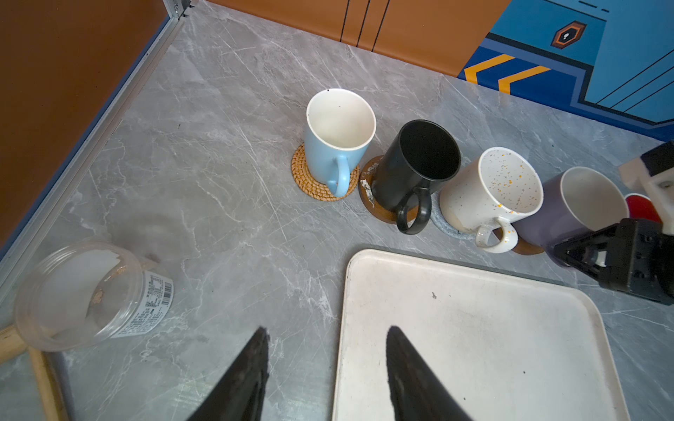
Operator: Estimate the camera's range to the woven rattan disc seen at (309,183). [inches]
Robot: Around 13.9 inches.
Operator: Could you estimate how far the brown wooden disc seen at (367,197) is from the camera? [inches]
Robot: About 13.9 inches from the camera.
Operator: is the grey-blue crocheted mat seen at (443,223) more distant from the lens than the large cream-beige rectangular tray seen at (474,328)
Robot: yes
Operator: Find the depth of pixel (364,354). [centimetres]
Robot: The depth is 28.2 centimetres.
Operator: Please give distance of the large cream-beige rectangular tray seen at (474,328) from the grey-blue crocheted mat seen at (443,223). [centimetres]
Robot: Best guess: 13.9 centimetres.
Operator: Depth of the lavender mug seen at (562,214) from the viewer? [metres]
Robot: It's about 0.292 metres away.
